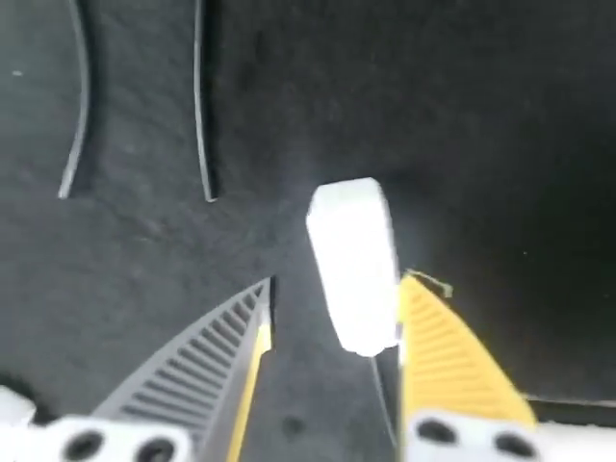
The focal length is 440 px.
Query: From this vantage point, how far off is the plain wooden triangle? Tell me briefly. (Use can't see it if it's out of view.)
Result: can't see it
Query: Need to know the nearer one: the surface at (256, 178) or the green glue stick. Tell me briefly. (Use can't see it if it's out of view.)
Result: can't see it
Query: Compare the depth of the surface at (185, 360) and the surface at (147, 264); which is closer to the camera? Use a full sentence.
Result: When the surface at (185, 360) and the surface at (147, 264) are compared by distance to the camera, the closer is the surface at (185, 360).
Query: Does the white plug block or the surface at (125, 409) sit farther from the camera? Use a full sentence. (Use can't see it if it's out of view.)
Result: Of the white plug block and the surface at (125, 409), the camera is farther from the white plug block.
